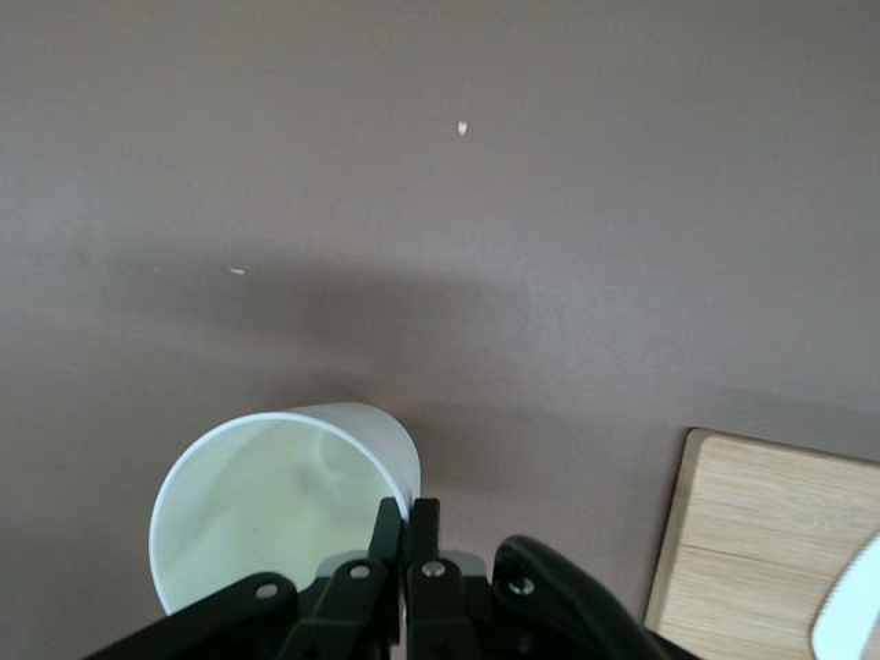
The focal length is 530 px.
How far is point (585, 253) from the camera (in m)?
0.249
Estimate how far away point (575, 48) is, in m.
0.246
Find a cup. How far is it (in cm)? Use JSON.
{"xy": [267, 503], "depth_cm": 19.4}
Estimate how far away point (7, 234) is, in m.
0.251
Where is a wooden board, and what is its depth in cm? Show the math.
Location: (770, 550)
Edges: (665, 533), (840, 573)
Size in pixels = sqrt((840 - 665)^2 + (573 - 533)^2) = 180 px
Real size: about 7.9 cm
Depth = focal length * real size / size in pixels = 530 * 7.9 / 180 = 23.3 cm
